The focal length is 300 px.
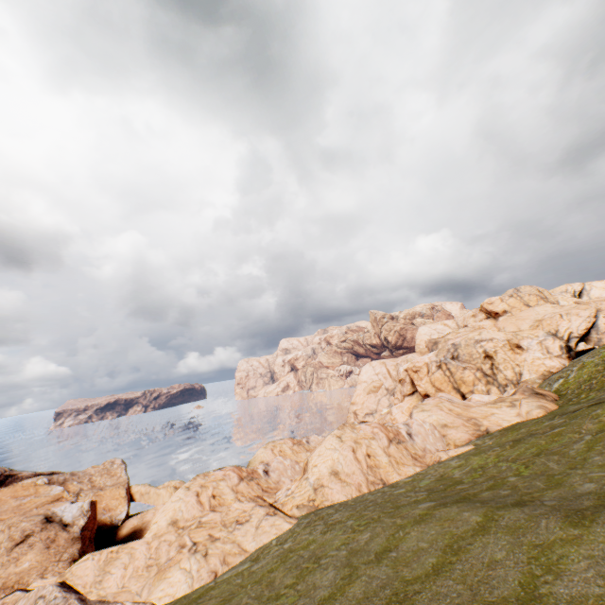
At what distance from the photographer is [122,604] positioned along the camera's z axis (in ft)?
46.9

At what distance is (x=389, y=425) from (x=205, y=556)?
2356 centimetres

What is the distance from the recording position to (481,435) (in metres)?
35.9

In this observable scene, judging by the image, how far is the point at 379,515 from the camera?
1681cm

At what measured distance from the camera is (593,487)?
533 inches

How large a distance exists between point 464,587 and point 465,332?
77340 mm

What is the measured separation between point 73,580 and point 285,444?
37.5m

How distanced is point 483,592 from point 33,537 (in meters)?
39.8

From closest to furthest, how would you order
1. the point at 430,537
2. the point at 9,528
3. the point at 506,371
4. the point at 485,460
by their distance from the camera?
the point at 430,537 < the point at 485,460 < the point at 9,528 < the point at 506,371

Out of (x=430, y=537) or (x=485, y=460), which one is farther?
(x=485, y=460)

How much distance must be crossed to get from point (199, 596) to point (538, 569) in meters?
17.0

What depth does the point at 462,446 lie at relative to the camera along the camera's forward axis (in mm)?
33000

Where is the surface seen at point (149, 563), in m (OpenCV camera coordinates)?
(-10.09, 17.28, 20.00)

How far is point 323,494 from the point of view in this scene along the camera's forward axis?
26.4m

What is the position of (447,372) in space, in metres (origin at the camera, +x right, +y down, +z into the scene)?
(30.22, 14.67, 63.00)

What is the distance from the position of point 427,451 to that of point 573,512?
23629 millimetres

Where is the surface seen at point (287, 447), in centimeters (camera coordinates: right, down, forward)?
(-263, 2607, 5434)

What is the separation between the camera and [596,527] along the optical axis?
9367mm

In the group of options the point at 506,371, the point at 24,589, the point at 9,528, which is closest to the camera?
the point at 24,589

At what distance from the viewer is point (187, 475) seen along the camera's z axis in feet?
239

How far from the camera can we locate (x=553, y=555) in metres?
8.94

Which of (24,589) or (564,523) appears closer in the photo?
(564,523)

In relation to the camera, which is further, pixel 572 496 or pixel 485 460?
pixel 485 460
